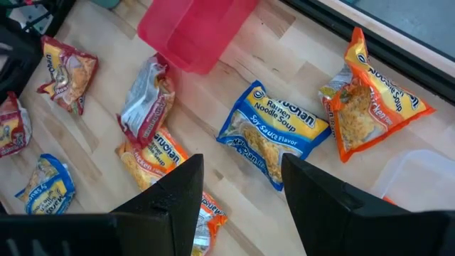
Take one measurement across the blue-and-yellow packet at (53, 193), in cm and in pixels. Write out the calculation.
Physical size ≈ 9.6 cm
Edge pixels: (30, 179), (69, 203)
Apparent size = √((69 - 30)² + (203 - 179)²) = 46 px
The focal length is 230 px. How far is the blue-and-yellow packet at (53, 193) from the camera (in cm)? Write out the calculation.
Distance from the camera = focal length · physical size / apparent size = 230 · 9.6 / 46 = 48.0 cm
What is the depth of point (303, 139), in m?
0.312
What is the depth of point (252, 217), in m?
0.357
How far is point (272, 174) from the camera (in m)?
0.316
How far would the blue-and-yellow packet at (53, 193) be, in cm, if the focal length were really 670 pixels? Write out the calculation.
Distance from the camera = focal length · physical size / apparent size = 670 · 9.6 / 46 = 139.8 cm
